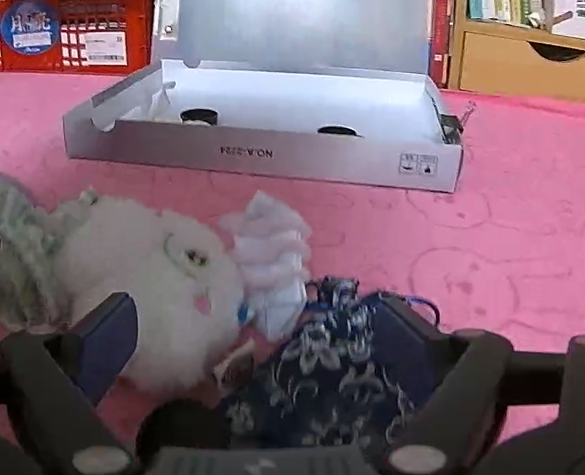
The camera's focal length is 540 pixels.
The spot at (494, 302) lies at roughly 26.9 centimetres from the camera.
The blue pouch at (324, 389) lies at roughly 17.9 centimetres from the camera.
Relative to the camera, the spot at (310, 369) sits at a depth of 18.4 centimetres.
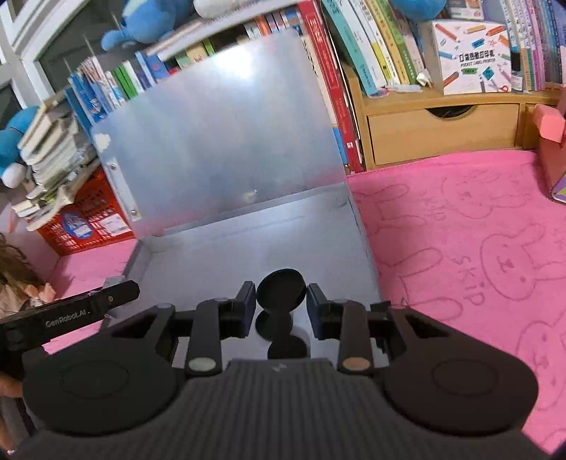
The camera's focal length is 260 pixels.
The box floor at (219, 255) lies at roughly 30.6 centimetres from the camera.
The black round disc at (281, 289) lies at roughly 14.7 centimetres from the camera.
Relative to the camera, the spot at (350, 95) sits at a depth of 27.9 centimetres.
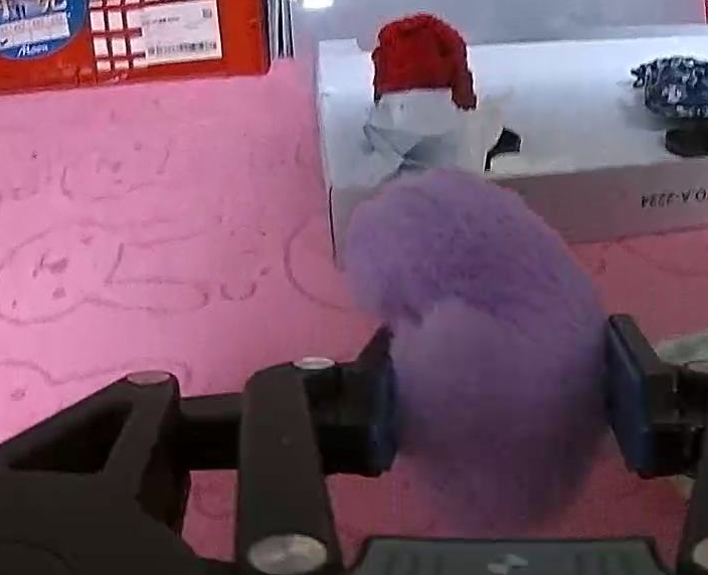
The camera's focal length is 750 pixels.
The spot at (302, 18) lies at roughly 47.9 centimetres from the camera.
The fluffy purple pompom at (483, 320) lies at roughly 12.6 centimetres from the camera.
Relative to the camera, the spot at (291, 154) sits at a depth of 40.5 centimetres.
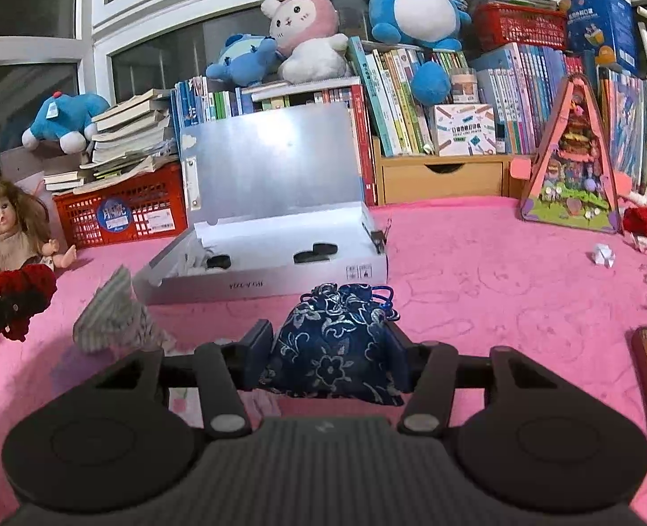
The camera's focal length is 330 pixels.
The silky navy floral pouch at (336, 343) lies at roughly 12.8 centimetres from the camera.
The spot at (568, 26) lies at roughly 43.2 centimetres from the camera.
Relative to the camera, the spot at (365, 326) sits at a depth of 13.3 centimetres.
